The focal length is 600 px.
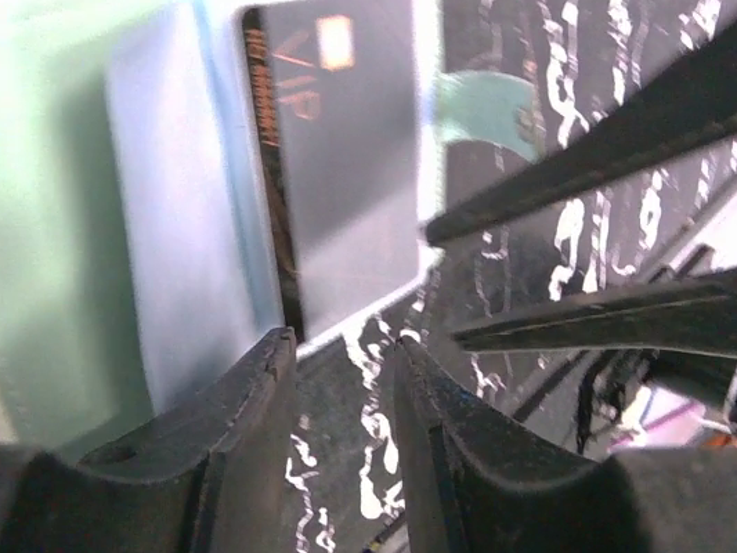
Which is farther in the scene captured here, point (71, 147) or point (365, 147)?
point (365, 147)

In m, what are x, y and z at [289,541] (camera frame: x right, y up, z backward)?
(-0.028, -0.093, -0.209)

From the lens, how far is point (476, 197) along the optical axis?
0.118m

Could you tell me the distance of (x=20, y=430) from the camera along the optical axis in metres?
0.127

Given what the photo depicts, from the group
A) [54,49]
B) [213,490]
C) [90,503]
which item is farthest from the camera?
[54,49]

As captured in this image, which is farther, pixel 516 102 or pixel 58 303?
pixel 516 102

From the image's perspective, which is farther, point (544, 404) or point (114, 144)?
point (544, 404)

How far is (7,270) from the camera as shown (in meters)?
0.115

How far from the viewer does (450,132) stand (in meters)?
0.177

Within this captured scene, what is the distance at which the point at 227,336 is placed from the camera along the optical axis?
0.506 feet

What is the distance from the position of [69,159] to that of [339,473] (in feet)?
0.486

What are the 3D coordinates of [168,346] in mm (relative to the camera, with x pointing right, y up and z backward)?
(-48, -17, -142)

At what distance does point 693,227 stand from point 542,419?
212 mm

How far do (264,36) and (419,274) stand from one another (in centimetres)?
9.1

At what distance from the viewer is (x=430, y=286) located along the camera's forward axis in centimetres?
22.4

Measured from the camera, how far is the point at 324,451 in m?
0.209

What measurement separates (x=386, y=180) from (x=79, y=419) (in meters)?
0.097

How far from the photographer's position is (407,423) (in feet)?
0.356

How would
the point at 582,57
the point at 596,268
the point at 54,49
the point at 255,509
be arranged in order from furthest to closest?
1. the point at 596,268
2. the point at 582,57
3. the point at 54,49
4. the point at 255,509

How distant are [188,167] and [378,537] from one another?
0.191 metres

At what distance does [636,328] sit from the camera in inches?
4.07

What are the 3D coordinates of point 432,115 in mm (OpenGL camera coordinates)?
(18, 46, -170)

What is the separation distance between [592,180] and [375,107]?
0.219 ft
